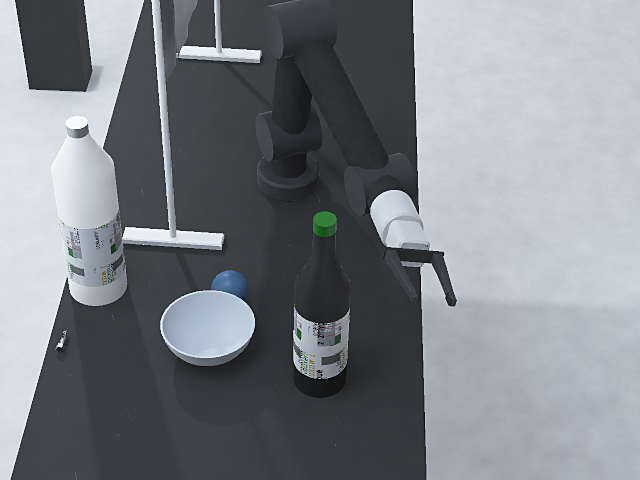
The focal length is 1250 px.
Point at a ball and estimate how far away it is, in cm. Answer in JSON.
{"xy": [231, 284], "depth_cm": 185.1}
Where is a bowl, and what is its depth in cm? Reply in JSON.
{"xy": [207, 327], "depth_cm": 184.9}
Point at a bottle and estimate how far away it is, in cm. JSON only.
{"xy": [321, 315], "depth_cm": 164.8}
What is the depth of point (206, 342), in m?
1.828
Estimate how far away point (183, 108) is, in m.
2.267
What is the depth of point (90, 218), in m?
1.770
